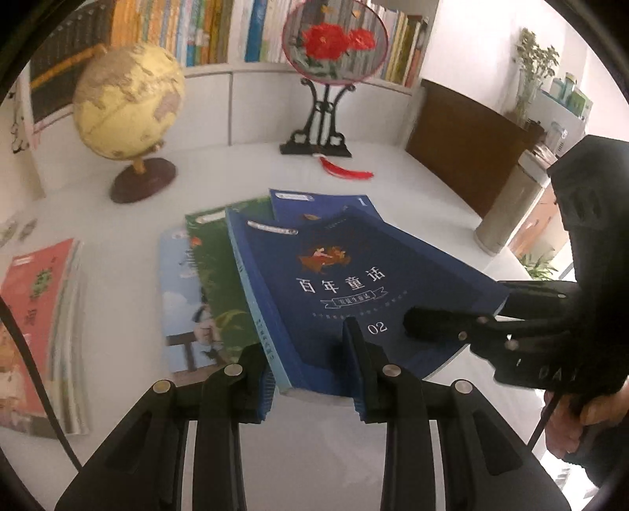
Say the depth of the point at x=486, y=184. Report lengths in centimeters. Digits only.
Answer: 42.3
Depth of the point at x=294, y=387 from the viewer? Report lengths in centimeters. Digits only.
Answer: 7.6
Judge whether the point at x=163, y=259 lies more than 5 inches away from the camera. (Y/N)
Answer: Y.
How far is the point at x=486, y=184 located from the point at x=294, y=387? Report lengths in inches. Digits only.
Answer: 22.6
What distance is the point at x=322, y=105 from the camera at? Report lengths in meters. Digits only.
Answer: 0.408
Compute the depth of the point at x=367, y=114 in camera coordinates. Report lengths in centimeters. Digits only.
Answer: 53.4
